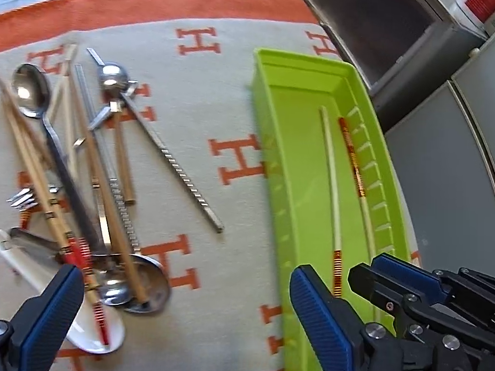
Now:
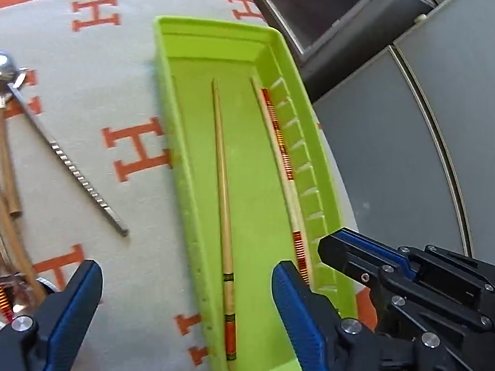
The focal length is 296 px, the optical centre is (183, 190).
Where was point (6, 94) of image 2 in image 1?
[120, 101]
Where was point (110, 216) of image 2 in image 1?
[208, 214]
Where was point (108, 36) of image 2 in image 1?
[211, 61]
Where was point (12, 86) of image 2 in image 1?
[124, 94]
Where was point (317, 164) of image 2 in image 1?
[386, 183]
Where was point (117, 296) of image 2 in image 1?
[211, 282]
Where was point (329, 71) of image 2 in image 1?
[396, 104]
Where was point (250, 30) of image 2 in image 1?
[330, 64]
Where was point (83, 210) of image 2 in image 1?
[190, 206]
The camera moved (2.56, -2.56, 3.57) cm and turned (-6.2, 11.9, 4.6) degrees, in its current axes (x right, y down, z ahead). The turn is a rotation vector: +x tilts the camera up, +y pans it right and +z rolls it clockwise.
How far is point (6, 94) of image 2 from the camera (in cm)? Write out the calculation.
In image 1: (120, 101)
Lens distortion: too large to triangulate
Depth ≈ 19.7 cm
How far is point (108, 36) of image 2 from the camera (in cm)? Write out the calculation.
In image 1: (211, 61)
Lens distortion: too large to triangulate
Depth ≈ 23.5 cm
